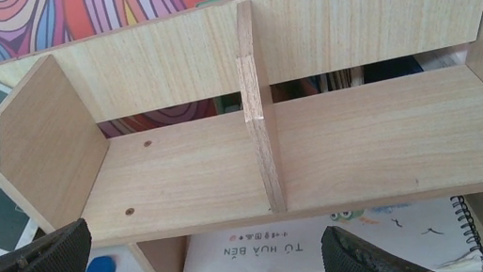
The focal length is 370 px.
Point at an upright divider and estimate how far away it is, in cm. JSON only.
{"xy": [259, 120], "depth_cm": 22.2}
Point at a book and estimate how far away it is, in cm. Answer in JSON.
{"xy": [287, 250], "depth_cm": 38.5}
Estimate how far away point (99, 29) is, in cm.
63.9
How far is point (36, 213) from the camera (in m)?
0.29
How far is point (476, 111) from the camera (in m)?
0.30
